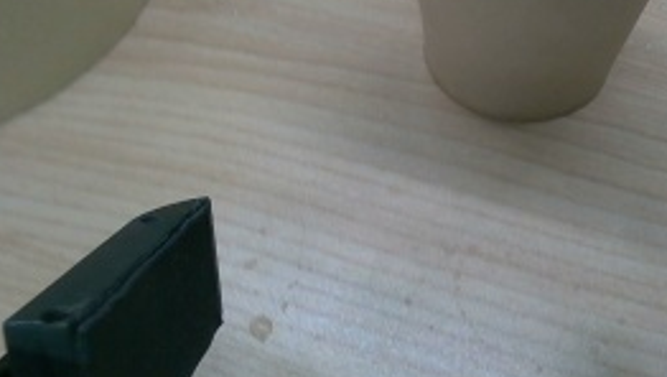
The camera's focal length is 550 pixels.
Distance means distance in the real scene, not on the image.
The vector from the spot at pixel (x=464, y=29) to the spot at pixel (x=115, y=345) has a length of 10.0 centimeters.
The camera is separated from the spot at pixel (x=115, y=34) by 18.4 centimeters.
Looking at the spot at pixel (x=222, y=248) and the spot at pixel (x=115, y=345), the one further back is the spot at pixel (x=222, y=248).
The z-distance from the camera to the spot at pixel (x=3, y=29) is 15.8 centimeters.
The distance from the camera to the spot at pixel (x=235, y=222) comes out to 14.6 centimeters.
